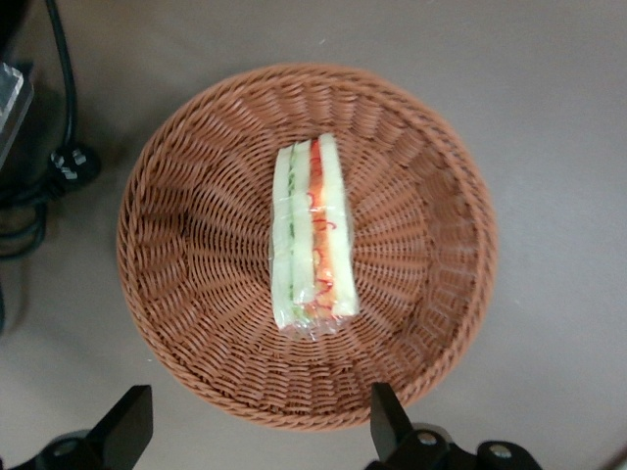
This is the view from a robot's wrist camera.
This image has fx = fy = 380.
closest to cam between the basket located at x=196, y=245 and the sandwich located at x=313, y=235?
sandwich
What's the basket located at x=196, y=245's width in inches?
11.3
